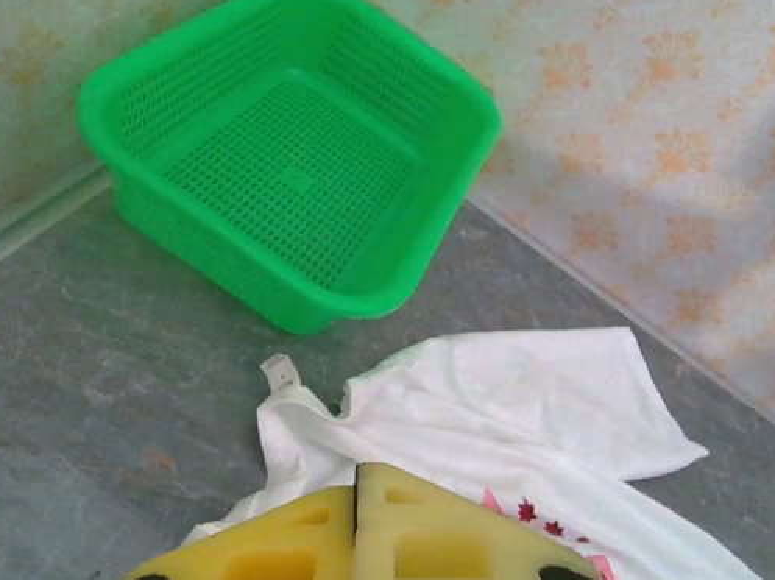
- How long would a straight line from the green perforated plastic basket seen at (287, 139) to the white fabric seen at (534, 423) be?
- 13.7 inches
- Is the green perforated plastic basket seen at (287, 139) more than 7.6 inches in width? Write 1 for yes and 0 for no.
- 1
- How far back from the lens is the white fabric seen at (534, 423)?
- 20.5 inches
